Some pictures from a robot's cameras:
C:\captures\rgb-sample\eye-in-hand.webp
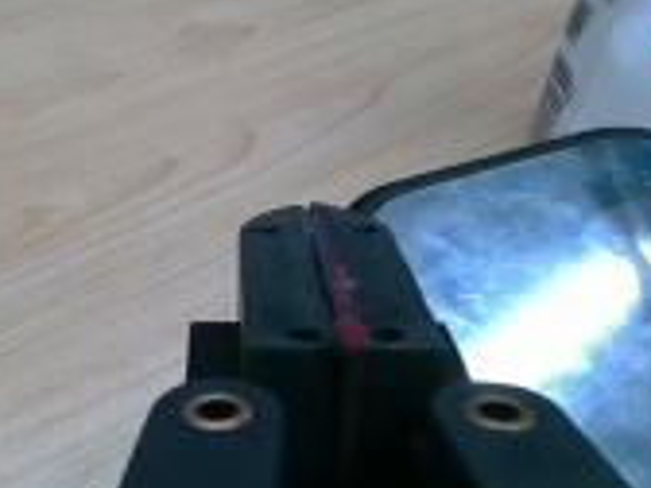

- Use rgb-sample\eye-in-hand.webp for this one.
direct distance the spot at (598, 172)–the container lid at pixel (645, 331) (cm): 3.8
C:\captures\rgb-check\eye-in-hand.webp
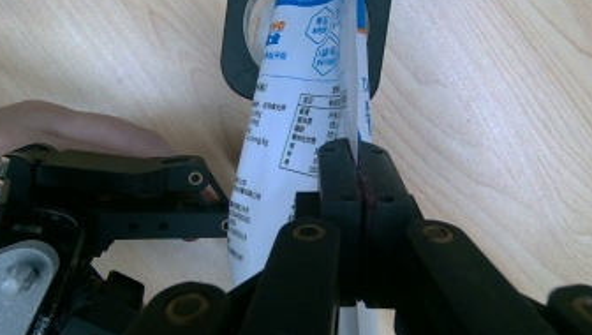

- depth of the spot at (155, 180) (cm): 13.7
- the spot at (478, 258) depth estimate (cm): 6.5
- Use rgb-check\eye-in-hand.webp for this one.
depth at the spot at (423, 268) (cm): 6.5
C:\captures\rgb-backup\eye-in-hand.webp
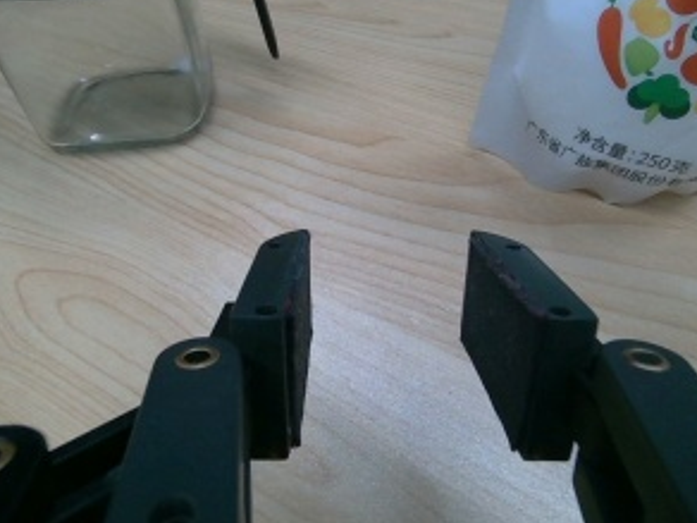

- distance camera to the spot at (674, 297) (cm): 16.1
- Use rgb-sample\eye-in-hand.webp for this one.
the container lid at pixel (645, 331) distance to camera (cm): 10.8
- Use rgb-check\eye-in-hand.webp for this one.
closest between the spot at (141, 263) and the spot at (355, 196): spot at (355, 196)
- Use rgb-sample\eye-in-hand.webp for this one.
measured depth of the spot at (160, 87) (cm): 31.4
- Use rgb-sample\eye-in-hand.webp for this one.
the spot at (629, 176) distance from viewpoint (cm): 13.9
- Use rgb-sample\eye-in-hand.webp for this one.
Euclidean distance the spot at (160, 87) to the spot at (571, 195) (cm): 21.3
